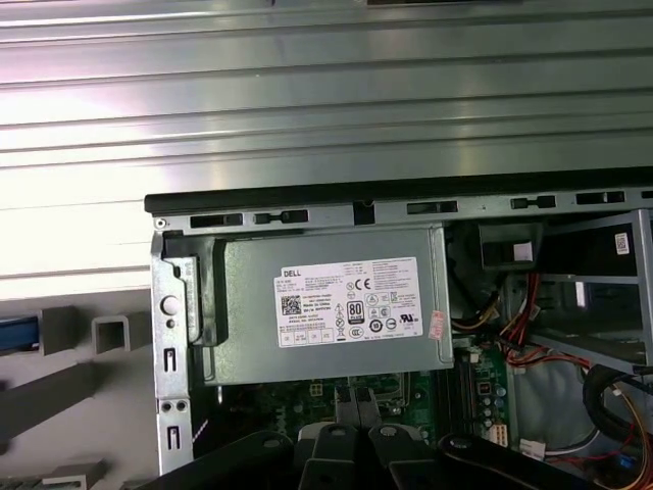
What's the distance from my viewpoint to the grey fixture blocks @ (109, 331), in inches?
about 13.3 in

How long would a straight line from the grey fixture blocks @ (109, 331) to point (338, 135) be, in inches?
about 10.5 in

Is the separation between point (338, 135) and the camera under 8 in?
no

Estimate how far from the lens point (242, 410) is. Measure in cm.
about 32.9 cm

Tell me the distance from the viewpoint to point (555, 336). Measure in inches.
about 12.5 in

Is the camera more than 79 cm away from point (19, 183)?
no

